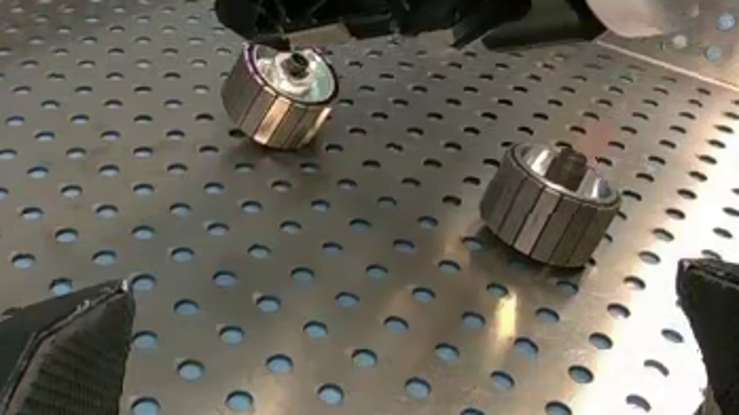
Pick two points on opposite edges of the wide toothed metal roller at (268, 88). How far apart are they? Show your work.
Real span ≈ 3.8 cm
Opposite edges: (231, 70), (327, 118)
Apparent span = √((327 − 231)² + (118 − 70)²) = 107 px
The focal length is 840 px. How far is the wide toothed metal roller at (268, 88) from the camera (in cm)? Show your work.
Depth = focal length × real span ÷ apparent span = 840 × 3.8 ÷ 107 = 29.8 cm
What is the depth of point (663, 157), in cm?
32.6
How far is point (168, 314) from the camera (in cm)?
23.1
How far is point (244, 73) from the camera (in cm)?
28.6
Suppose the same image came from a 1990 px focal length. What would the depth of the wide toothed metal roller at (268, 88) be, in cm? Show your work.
Depth = focal length × real span ÷ apparent span = 1990 × 3.8 ÷ 107 = 70.7 cm
